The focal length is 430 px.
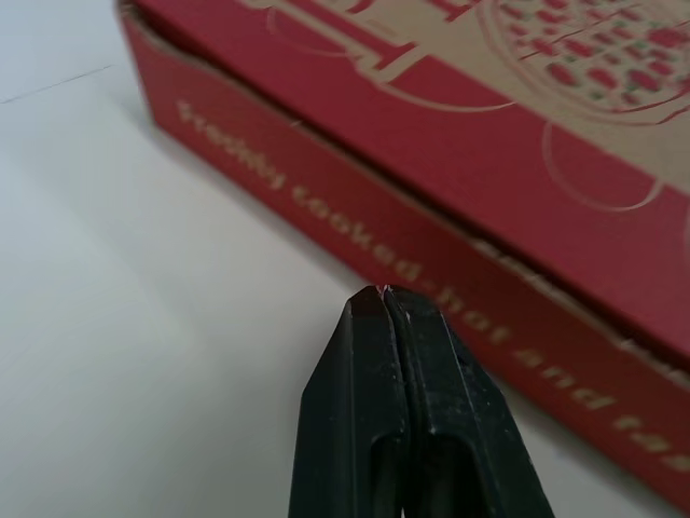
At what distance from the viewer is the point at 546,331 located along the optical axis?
9.0 cm

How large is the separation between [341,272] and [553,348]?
6.1cm

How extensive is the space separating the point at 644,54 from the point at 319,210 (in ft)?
0.396

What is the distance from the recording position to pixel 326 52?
0.114m

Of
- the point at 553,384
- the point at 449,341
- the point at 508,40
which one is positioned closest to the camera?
the point at 449,341

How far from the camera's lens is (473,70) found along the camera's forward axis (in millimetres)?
120

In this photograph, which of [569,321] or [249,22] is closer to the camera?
[569,321]

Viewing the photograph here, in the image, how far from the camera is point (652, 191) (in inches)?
3.95

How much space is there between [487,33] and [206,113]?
9.0cm

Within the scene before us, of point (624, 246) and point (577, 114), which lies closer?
point (624, 246)

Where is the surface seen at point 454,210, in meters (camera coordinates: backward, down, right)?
(-0.089, -0.010, 0.022)

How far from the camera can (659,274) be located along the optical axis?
0.277 feet

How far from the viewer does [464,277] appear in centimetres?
9.7

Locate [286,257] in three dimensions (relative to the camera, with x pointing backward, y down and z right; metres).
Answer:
(-0.128, 0.000, -0.019)

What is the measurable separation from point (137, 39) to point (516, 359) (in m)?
0.134

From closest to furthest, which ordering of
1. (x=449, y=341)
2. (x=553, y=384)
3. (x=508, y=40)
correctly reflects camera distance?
(x=449, y=341), (x=553, y=384), (x=508, y=40)

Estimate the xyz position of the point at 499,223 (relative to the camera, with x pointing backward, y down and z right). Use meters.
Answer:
(-0.087, -0.007, 0.031)

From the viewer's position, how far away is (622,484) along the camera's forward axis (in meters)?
0.105

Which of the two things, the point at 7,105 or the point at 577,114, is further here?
the point at 7,105

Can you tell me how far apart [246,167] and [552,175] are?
8.4 centimetres

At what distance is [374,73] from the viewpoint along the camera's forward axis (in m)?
0.112

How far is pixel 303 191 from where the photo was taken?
11.7 cm
